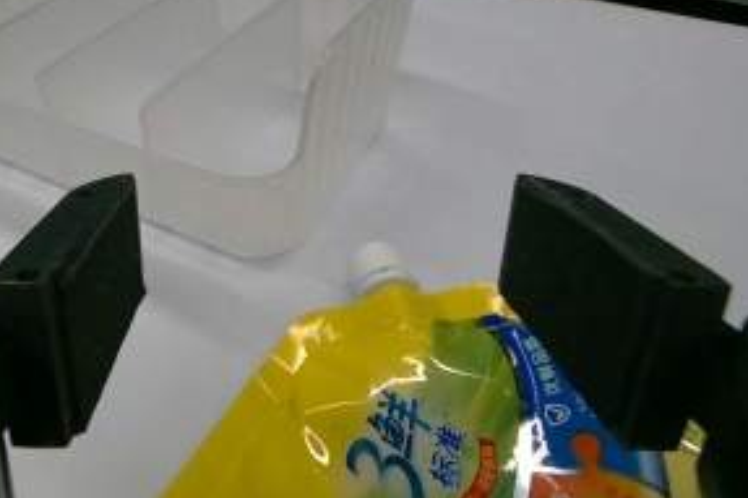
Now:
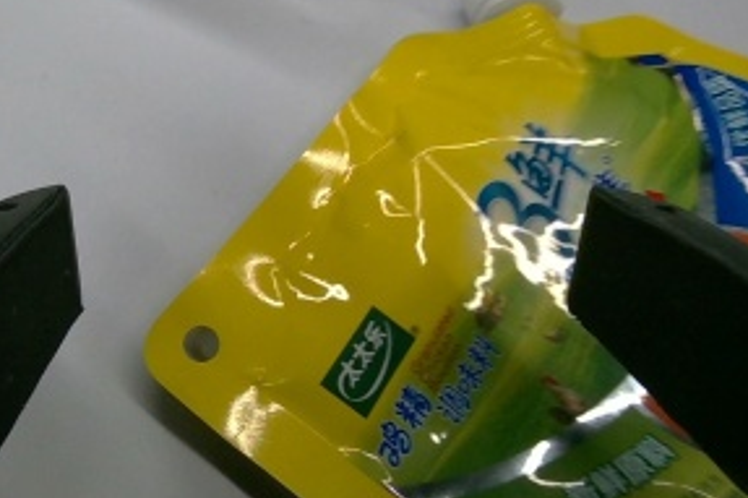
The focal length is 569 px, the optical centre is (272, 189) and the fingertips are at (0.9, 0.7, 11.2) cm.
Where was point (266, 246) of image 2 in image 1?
out of view
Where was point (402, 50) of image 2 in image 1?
[298, 326]
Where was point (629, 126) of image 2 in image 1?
[461, 385]
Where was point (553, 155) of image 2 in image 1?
[403, 413]
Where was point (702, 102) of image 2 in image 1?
[522, 358]
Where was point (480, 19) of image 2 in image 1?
[360, 294]
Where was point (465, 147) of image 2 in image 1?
[340, 406]
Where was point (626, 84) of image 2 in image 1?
[463, 347]
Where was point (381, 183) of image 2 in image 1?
[276, 442]
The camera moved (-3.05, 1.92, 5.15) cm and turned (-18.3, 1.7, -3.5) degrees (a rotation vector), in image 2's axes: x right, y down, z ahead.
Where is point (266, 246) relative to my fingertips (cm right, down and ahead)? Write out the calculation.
Same point in image 1: out of view, so can't triangulate
Depth ≈ 11.6 cm
Right of the camera = (x − centre x) × depth ÷ focal length = (266 − 272) × 11.6 ÷ 569 = -0.1 cm
Down from the camera = (y − centre y) × depth ÷ focal length = (246 − 189) × 11.6 ÷ 569 = 1.2 cm
From the fingertips = (right, down, depth) − fingertips = (-0.1, 1.2, 11.6) − (0.9, 0.7, 11.2) = (-1.0, 0.5, 0.4) cm
Between the fingers? yes
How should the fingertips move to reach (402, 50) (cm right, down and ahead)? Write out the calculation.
Same point in image 1: (298, 326)
Lens distortion: small
Corrected for the turn = (298, 326) rotated by (18.3, -1.7, 3.5) degrees = (278, 142)
Parallax in x = 278 − 402 = -124 px
Pixels from centre = 278 − 272 = 6 px
Depth = (focal length × move right − pixels from centre × move ahead) ÷ parallax = (569 × (-3.05) − 6 × 5.15) ÷ (-124) = (-1735.45 − 30.9) ÷ (-124) = -1766.35 ÷ (-124) = 14.2 cm
Right of the camera = (x − centre x) × depth ÷ focal length = (402 − 272) × 14.2 ÷ 569 = 3.2 cm
Down from the camera = (y − centre y) × depth ÷ focal length = (50 − 189) × 14.2 ÷ 569 = -3.5 cm
From the fingertips = (right, down, depth) − fingertips = (3.2, -3.5, 14.2) − (0.9, 0.7, 11.2) = (2.3, -4.2, 3.0) cm
Between the fingers? no
